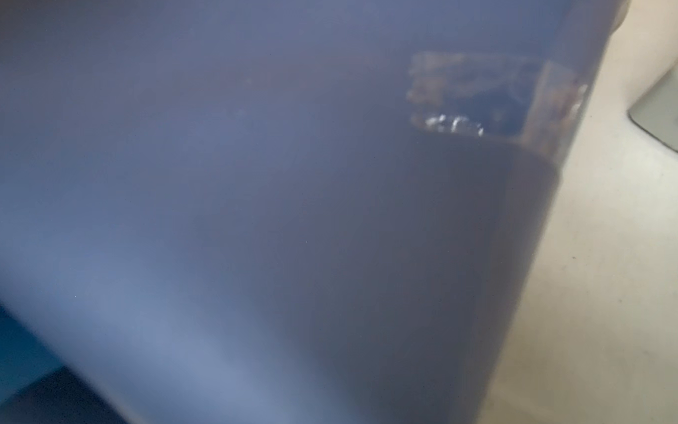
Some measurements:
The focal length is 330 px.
> Which one's further back, point [666, 137] or point [602, 384]? Tell me briefly.
point [666, 137]
> Along the viewing direction, how far away is point [642, 367]? A rough figure will do. Tell me briefly.
0.11 m from the camera.
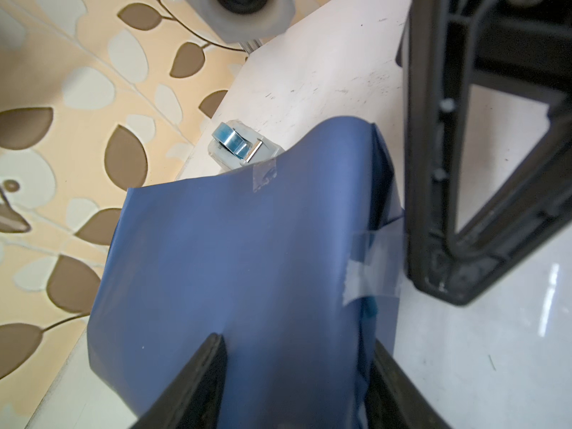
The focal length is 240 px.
> Which one's further back, point [81, 193] or point [331, 414]? Tell me briefly.
point [81, 193]
> Along the viewing direction, how far away is point [200, 376]? A rough figure will do. Tell me briefly.
0.07 m from the camera.
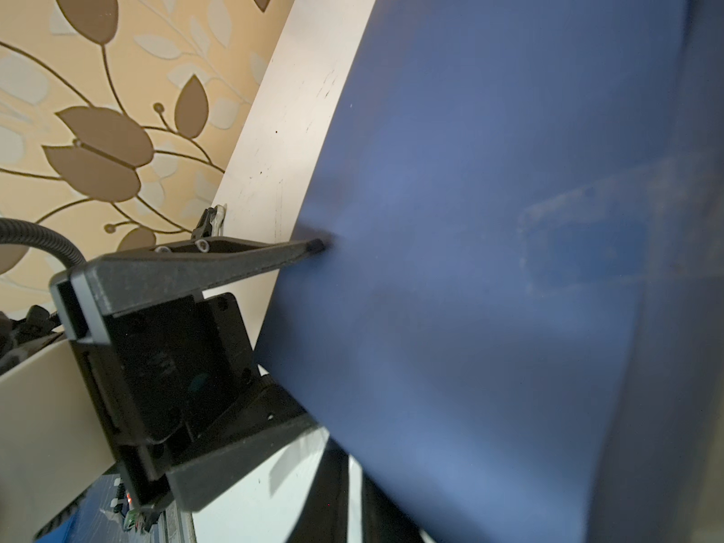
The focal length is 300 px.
> Which one's further back, point [454, 189] or point [675, 98]? Tell me briefly.
point [454, 189]
> Along the viewing direction, how far away is point [331, 236]? A rough figure will do. Tell me briefly.
0.12 m from the camera.
